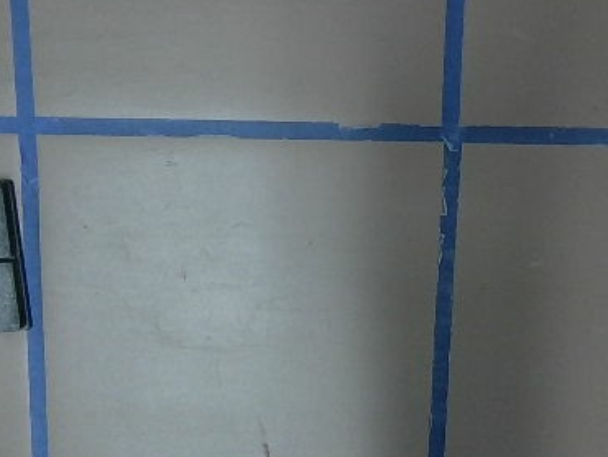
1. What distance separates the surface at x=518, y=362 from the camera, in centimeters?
Around 45.3 cm.
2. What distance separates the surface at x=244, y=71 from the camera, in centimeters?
Around 42.3 cm.
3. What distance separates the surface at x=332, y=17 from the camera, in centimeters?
Around 41.5 cm.
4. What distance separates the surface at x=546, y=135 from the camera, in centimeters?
Around 42.5 cm.
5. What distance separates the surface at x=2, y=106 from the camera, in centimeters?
Around 43.1 cm.
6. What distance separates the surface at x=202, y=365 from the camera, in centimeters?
Around 45.9 cm.
